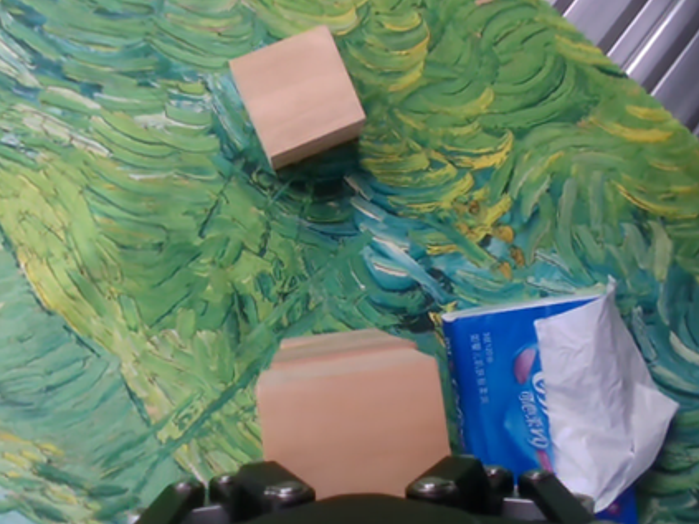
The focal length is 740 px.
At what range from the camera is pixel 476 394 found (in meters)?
0.441

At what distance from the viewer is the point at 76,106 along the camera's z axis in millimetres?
471

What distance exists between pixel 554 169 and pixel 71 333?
1.063ft

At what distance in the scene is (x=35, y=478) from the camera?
1.509 feet

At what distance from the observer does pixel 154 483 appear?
0.465 metres

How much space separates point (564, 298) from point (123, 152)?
0.944 feet

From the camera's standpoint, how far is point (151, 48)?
0.476 meters

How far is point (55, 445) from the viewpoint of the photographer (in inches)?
18.17

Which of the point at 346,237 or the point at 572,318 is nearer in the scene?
the point at 572,318

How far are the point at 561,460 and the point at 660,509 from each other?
4.25 inches

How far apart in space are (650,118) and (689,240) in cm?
8.6

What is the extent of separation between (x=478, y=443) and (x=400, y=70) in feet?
0.793

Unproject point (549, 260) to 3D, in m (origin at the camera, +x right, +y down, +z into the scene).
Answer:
(0.132, -0.001, 0.488)

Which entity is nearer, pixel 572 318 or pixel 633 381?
pixel 572 318

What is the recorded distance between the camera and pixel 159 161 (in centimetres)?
47.3

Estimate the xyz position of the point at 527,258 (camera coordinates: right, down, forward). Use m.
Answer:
(0.117, -0.002, 0.486)

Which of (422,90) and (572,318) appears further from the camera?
(422,90)

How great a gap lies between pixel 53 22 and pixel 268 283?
0.209 meters

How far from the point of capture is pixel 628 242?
493mm

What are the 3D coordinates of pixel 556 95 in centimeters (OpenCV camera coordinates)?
(13.8, -11.1, 49.4)

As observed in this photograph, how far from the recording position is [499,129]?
1.610 feet
